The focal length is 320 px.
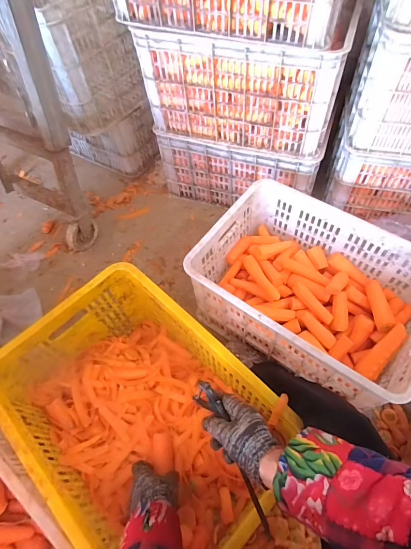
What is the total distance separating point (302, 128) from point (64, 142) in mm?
623

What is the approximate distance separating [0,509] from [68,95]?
1.007 metres

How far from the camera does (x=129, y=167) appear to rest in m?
1.278

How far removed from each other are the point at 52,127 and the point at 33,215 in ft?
1.690

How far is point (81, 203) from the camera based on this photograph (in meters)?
1.006

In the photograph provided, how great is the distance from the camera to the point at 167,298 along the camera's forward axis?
0.661 metres

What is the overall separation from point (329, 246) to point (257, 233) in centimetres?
21.2

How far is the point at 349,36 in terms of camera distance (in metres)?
0.702

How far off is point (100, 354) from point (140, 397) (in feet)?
0.577

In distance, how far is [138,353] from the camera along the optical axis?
808 millimetres

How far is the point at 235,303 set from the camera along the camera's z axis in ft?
2.231

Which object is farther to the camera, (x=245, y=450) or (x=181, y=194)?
(x=181, y=194)

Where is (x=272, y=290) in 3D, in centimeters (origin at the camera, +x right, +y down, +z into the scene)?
(17.2, 4.2, 81.6)

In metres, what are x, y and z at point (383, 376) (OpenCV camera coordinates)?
(0.410, 0.235, 0.721)

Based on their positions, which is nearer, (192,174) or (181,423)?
(181,423)

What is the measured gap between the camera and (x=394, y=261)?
2.512ft

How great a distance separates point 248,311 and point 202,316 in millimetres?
293

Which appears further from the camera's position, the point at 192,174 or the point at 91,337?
the point at 192,174

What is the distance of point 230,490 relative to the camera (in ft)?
1.868

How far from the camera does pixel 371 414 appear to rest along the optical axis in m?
0.781

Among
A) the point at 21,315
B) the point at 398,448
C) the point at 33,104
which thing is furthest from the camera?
the point at 21,315

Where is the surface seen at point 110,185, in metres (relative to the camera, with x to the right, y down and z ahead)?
(-0.375, -0.351, 1.295)

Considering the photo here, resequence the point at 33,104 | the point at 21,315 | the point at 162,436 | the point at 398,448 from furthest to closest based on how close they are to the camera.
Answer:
the point at 21,315 → the point at 33,104 → the point at 398,448 → the point at 162,436
